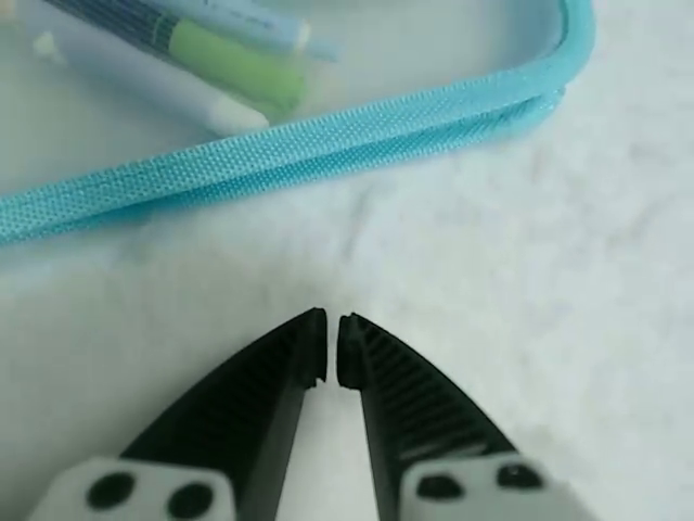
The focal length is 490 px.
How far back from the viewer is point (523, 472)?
0.257ft

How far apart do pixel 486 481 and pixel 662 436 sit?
9.7 cm

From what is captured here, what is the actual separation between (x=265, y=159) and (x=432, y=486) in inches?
3.74

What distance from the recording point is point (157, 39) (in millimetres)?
156

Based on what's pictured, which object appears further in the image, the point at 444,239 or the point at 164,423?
the point at 444,239

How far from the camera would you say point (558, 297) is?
0.149m

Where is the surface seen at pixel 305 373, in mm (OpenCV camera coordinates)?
(-13, 27, 117)

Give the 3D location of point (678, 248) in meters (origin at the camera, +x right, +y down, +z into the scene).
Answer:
(0.100, -0.004, 0.153)

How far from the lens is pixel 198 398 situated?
9.8cm

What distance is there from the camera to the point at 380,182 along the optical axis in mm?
153

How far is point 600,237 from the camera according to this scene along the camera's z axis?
0.153m

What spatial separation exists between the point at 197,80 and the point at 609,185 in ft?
0.443

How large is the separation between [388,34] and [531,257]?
0.086 m

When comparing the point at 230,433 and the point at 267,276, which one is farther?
the point at 267,276

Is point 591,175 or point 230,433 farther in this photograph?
point 591,175

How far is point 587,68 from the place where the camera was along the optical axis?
0.162 metres

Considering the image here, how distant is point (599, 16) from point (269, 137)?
0.394 ft

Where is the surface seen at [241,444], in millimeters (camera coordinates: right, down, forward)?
(-20, 32, 86)

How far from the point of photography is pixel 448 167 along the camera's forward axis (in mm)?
155

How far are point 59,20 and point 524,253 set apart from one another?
16.3 centimetres

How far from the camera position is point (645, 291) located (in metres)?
0.150
